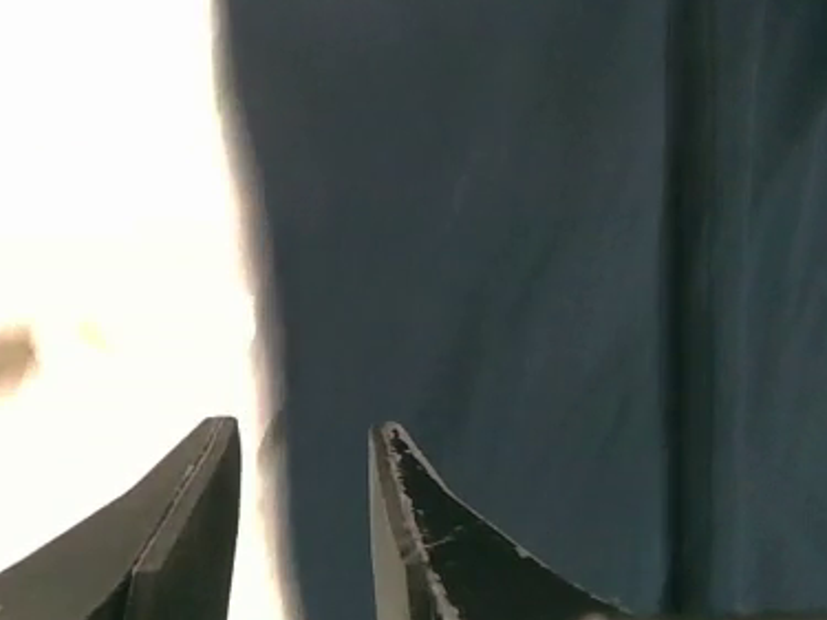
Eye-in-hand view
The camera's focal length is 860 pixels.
Prompt: left or right of the jaws: the navy cloth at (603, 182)
Response: Right.

Prompt: If the hand keeps moving straight where it points, how far until the fingertips are level with the navy cloth, in centimetres? A rough figure will do.
Response: I'd say 9 cm.

